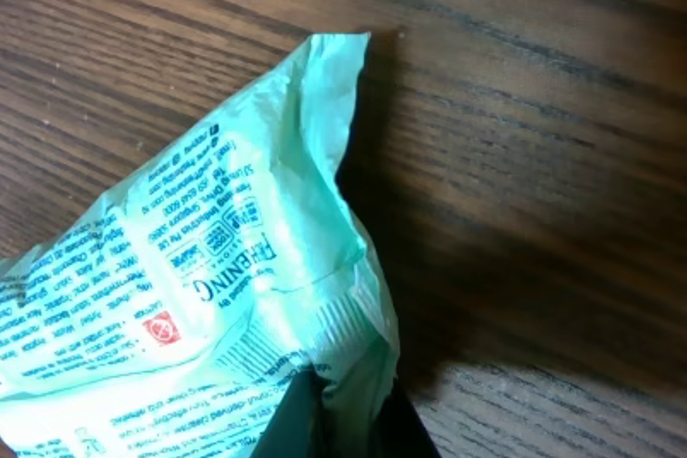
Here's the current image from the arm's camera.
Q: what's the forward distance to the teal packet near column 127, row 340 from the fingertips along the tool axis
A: approximately 1.1 centimetres
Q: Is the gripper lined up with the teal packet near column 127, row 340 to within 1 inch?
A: no
